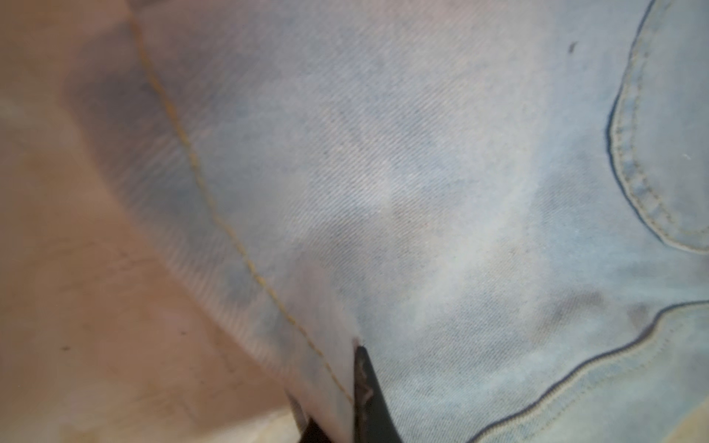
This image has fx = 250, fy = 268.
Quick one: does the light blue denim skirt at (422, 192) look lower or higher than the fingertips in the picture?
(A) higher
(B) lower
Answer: (A)
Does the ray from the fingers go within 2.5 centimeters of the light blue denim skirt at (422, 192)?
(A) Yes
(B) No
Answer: (B)
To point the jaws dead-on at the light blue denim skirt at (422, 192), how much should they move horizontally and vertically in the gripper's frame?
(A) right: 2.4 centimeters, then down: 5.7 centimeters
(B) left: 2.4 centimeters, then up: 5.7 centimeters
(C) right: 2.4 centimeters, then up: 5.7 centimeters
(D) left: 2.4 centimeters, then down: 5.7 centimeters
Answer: (C)
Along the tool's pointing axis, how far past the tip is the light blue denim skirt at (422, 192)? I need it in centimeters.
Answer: 1.7 centimeters
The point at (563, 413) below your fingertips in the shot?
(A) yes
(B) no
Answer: (A)
